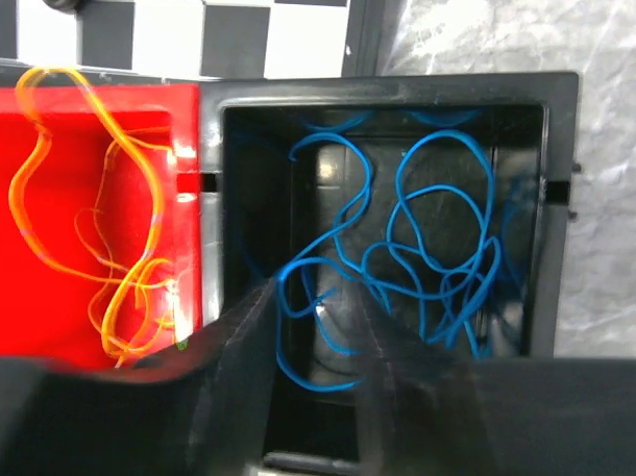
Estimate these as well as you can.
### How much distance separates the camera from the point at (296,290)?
Looks like 21.6 cm.

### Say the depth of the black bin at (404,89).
Maybe 12.7 cm.

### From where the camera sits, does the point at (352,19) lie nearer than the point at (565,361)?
nope

